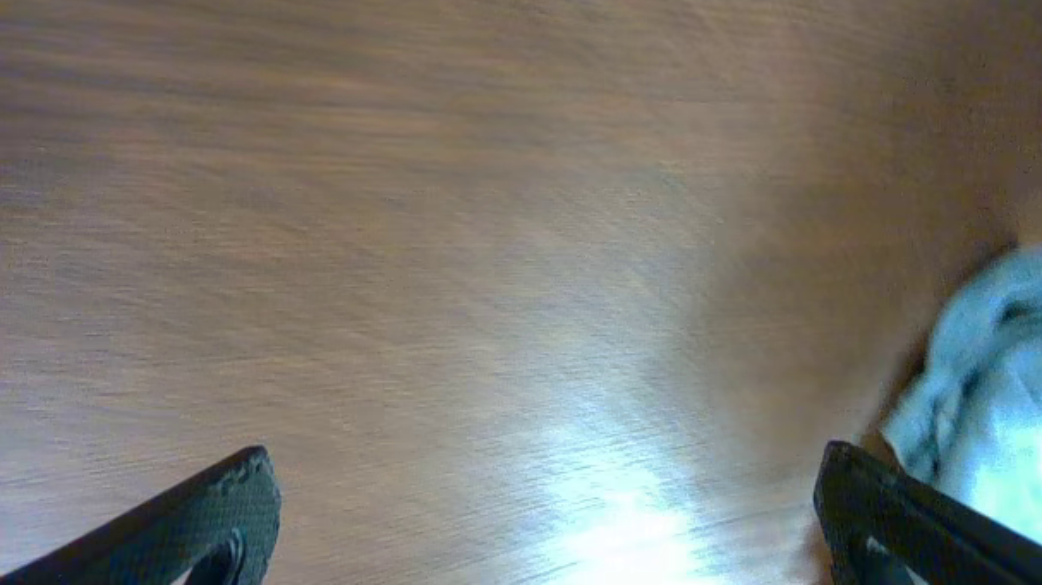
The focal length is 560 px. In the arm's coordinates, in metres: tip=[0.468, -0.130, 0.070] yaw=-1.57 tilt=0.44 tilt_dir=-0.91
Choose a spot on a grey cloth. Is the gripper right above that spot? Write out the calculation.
Grey cloth: at (989, 431)
Going straight down, the gripper lands at: (455, 340)
Error right in the image ≈ 0.213 m
Error up in the image ≈ -0.052 m
Image right, in the arm's axes = (cos(yaw), sin(yaw)) = (cos(-1.57), sin(-1.57)) = (0.001, -1.000)
Image up, in the arm's axes = (-sin(yaw), cos(yaw)) = (1.000, 0.001)
Move = error right · image right + error up · image up = 0.213 · (0.001, -1.000) + (-0.052) · (1.000, 0.001) = (-0.052, -0.213) m
Target = tip + move = (0.468, -0.130) + (-0.052, -0.213) = (0.416, -0.343) m
Length of the move = √((-0.052)² + (-0.213)²) = 0.219 m
Lined up (within 0.02 m)? 0.219 ≥ 0.02, so no
